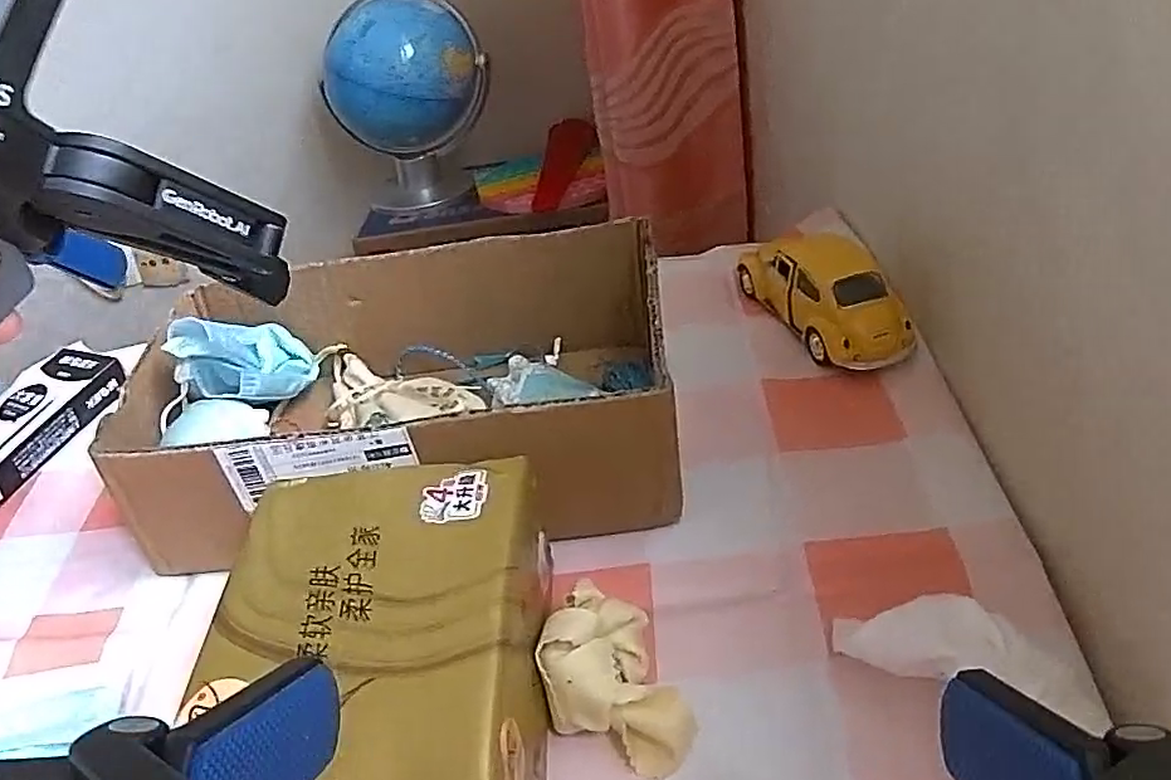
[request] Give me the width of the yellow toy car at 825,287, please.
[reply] About 2.0 inches across.
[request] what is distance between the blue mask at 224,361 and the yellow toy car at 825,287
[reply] approx 10.6 inches
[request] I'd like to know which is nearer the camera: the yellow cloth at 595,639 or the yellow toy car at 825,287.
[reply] The yellow cloth is closer to the camera.
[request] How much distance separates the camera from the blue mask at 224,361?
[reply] Its depth is about 14.5 inches.
